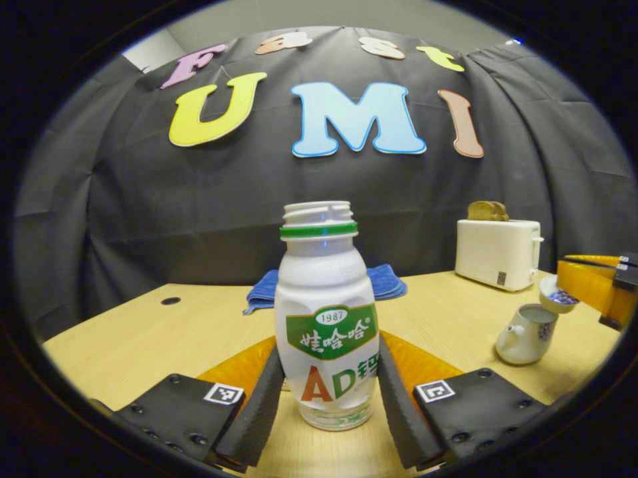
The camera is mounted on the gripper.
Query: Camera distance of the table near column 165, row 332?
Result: About 30.5 cm.
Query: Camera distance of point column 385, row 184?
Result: About 54.4 cm.
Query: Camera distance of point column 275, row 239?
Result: About 56.2 cm.
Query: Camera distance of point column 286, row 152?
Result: About 53.2 cm.
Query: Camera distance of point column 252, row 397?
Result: About 6.5 cm.
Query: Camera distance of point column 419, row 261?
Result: About 57.4 cm.
